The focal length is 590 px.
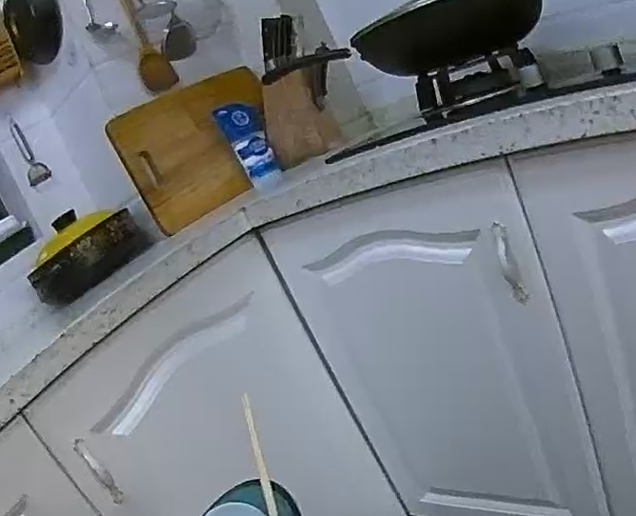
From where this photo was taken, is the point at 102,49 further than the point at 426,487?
Yes

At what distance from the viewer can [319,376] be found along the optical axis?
1.020 metres

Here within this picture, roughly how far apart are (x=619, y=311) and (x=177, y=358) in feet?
1.972

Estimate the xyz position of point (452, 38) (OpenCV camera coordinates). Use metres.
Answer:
(0.181, -0.343, 0.837)

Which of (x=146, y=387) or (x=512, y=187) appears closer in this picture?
(x=512, y=187)

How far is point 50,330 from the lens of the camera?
83.0cm

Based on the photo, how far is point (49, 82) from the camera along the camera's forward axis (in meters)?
1.246

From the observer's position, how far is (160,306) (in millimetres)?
831

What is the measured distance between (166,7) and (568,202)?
3.247 feet

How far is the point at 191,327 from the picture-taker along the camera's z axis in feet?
2.822

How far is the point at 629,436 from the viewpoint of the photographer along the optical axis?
2.270 feet

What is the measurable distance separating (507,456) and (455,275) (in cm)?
33.1

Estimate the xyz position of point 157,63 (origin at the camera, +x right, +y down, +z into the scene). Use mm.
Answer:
(-359, -446, 1225)

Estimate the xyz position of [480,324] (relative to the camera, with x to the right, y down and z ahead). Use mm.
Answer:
(220, 87, 779)

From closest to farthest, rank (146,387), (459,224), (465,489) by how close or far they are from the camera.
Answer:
1. (459,224)
2. (146,387)
3. (465,489)

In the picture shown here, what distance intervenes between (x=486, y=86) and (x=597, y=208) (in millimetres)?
389

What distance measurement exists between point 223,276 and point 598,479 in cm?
65.7

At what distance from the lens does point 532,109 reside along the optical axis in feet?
1.935

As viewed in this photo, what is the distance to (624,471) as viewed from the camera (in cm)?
72.5

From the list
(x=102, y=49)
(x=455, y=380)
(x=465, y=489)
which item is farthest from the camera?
(x=102, y=49)

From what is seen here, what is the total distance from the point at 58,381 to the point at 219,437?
0.899ft

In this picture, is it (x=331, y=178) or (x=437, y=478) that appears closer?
(x=331, y=178)

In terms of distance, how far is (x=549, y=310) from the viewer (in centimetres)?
69.8
